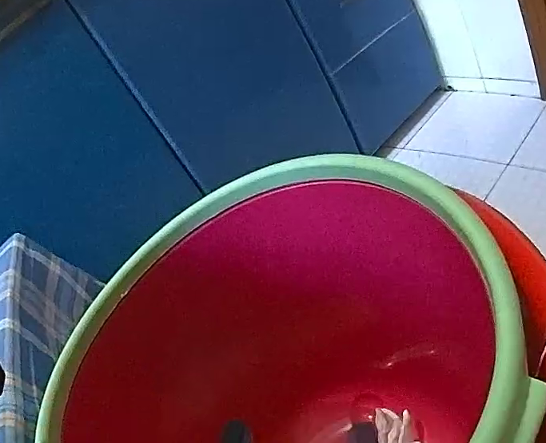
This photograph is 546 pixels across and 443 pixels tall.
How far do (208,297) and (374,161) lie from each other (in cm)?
14.5

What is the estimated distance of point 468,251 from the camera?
0.211m

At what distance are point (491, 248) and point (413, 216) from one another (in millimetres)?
63

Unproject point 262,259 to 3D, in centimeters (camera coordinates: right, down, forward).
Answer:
(-0.7, 2.5, 32.6)

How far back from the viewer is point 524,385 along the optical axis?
0.511 feet

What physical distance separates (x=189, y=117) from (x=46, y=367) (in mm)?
623

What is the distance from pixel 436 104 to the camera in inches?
51.25

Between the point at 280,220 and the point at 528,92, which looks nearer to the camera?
the point at 280,220

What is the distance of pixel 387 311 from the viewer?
327 mm

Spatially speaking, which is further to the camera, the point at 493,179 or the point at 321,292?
the point at 493,179

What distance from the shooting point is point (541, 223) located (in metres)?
0.837

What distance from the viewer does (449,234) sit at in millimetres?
227

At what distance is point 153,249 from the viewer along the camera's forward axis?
307mm

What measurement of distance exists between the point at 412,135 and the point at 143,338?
1080 mm

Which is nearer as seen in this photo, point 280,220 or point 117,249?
point 280,220

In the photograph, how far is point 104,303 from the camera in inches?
11.30

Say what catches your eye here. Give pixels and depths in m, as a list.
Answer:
- pale crumpled scrap [400, 440]: 0.356 m

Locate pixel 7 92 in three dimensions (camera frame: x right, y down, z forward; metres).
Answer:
(-0.399, -0.211, 0.653)
